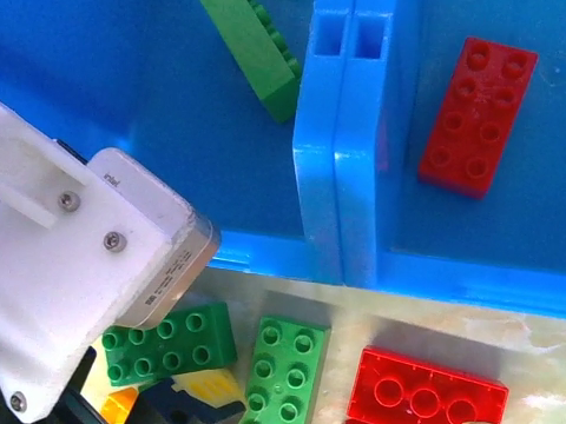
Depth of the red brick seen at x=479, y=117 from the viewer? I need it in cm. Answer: About 20.0 centimetres from the camera.
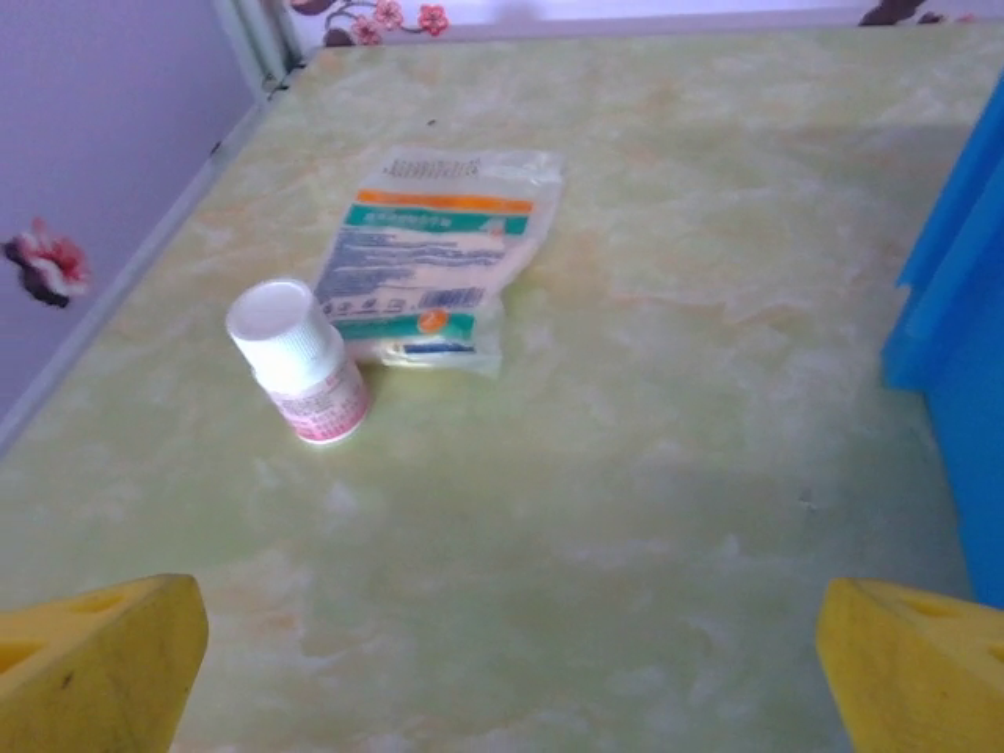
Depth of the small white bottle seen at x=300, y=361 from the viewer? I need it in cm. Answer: About 17.5 centimetres from the camera.
